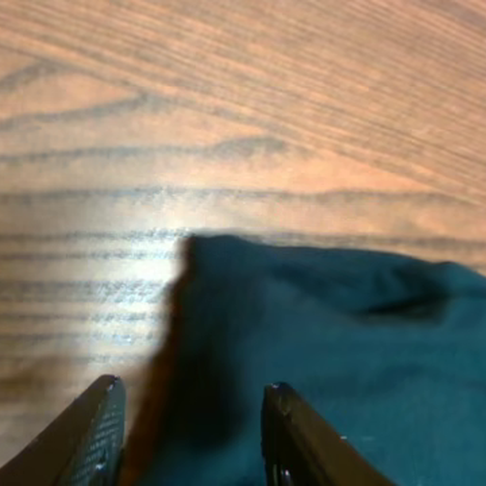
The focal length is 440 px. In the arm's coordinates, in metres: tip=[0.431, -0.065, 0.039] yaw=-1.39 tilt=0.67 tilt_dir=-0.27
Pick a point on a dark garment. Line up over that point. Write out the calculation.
Dark garment: at (452, 373)
Where the gripper would land: (145, 369)
Offset right in the picture ≈ 0.120 m
Offset up in the picture ≈ -0.006 m
Picture right, in the arm's axes = (cos(yaw), sin(yaw)) = (cos(-1.39), sin(-1.39)) = (0.180, -0.984)
Picture up, in the arm's axes = (-sin(yaw), cos(yaw)) = (0.984, 0.180)
Move = offset right * picture right + offset up * picture up = 0.120 * (0.180, -0.984) + (-0.006) * (0.984, 0.180) = (0.016, -0.119) m
New position = tip + move = (0.431, -0.065) + (0.016, -0.119) = (0.447, -0.184) m
Length of the move = sqrt(0.016^2 + (-0.119)^2) = 0.120 m
Lined up before the move (within 0.02 m)? 0.120 >= 0.02, so no
